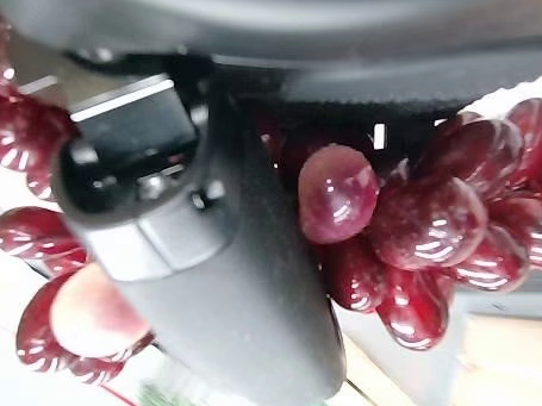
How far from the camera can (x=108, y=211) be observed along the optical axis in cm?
6.0

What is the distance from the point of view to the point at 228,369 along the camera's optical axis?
0.079 metres

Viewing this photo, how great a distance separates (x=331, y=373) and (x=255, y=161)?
67mm

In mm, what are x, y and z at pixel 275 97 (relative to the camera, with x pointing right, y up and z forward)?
(1, 20, 71)

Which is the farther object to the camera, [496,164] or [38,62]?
[496,164]

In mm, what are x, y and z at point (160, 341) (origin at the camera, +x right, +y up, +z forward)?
(-23, -29, 74)

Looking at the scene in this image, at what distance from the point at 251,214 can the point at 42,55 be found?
38 mm

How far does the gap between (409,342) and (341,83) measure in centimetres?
7.9

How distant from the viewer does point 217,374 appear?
8.0 centimetres

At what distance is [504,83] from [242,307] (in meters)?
0.061

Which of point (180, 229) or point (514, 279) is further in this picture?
point (514, 279)

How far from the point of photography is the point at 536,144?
10.2 centimetres

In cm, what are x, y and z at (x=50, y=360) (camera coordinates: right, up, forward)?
(-5.9, -4.3, 10.0)

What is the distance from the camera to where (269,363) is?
0.082m

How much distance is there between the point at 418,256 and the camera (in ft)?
0.266

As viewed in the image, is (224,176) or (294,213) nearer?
(224,176)

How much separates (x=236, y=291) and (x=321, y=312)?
1.33 inches

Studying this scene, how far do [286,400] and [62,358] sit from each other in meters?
0.062

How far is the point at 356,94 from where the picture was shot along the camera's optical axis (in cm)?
6.6

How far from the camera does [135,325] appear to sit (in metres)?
0.082

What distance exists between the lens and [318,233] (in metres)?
0.084
